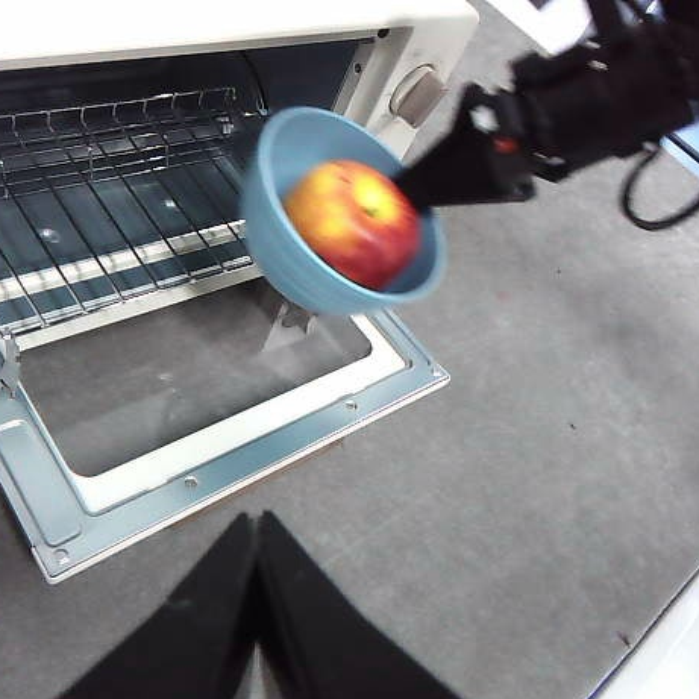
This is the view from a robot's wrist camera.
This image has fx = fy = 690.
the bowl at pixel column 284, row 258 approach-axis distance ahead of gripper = 25.1 cm
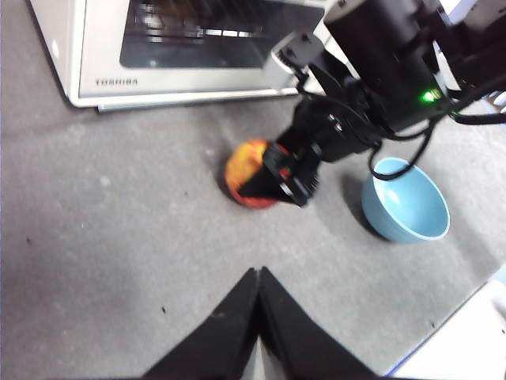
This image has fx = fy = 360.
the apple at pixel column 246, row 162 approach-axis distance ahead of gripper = 25.3 cm
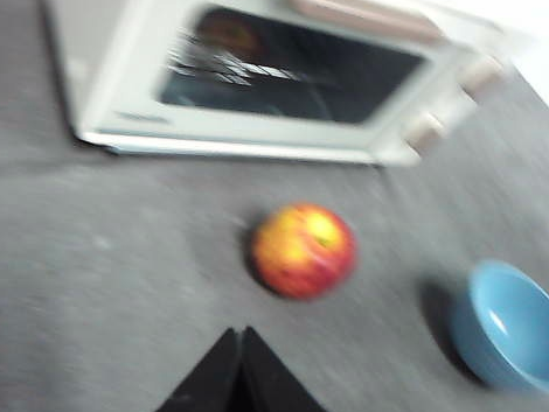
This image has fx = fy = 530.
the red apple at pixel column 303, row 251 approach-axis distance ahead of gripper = 25.1 cm
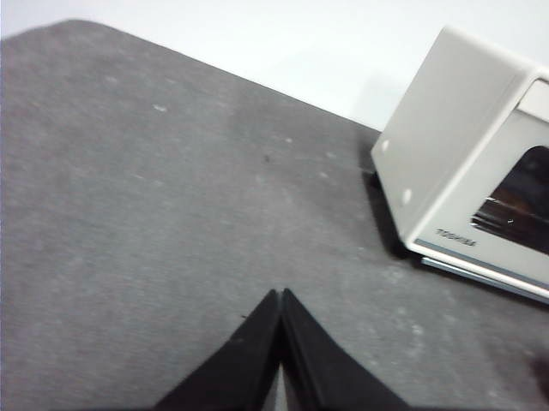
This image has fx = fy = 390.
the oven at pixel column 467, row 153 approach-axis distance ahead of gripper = 21.1 cm
